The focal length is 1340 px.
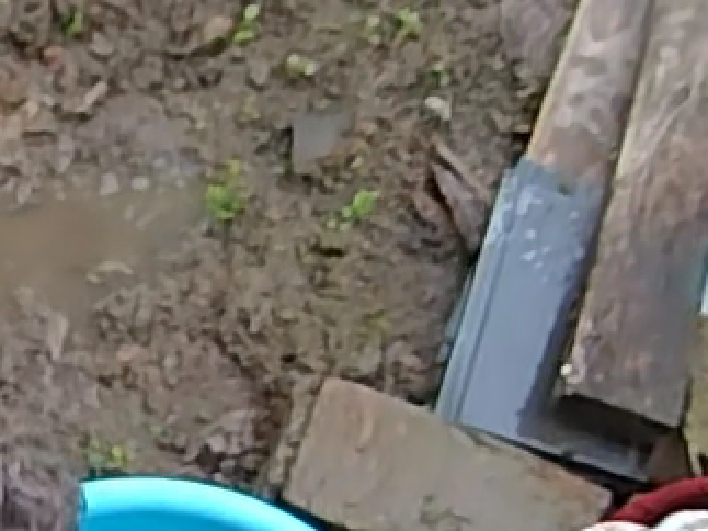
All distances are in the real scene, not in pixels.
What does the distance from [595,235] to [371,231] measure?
0.20 metres

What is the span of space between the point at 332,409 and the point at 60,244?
307 millimetres

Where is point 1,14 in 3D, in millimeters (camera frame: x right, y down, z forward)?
(-338, -240, 1280)

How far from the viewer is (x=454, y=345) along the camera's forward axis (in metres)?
1.13

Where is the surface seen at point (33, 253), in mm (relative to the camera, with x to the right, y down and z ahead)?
(-289, -11, 1201)

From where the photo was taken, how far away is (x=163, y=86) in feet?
4.16

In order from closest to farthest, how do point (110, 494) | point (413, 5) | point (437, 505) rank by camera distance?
point (110, 494)
point (437, 505)
point (413, 5)

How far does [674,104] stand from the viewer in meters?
1.20

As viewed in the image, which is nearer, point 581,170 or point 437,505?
point 437,505

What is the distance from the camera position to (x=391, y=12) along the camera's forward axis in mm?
1324

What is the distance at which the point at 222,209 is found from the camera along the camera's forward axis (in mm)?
1230

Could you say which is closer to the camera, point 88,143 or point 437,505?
point 437,505

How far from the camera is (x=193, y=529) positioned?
0.91 meters

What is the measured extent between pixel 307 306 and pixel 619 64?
371mm

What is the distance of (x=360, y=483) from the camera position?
1.06 metres

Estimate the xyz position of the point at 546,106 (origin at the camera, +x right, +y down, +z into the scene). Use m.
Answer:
(0.177, -0.146, 1.265)

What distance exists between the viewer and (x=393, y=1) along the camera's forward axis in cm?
132.9

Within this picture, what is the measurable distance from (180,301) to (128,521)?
0.31 m

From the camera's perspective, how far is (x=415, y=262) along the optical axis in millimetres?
1221

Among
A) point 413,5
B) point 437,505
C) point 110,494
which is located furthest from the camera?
point 413,5

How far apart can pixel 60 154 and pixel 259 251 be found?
0.689 ft

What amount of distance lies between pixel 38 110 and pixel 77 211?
107 millimetres

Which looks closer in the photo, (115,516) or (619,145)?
(115,516)
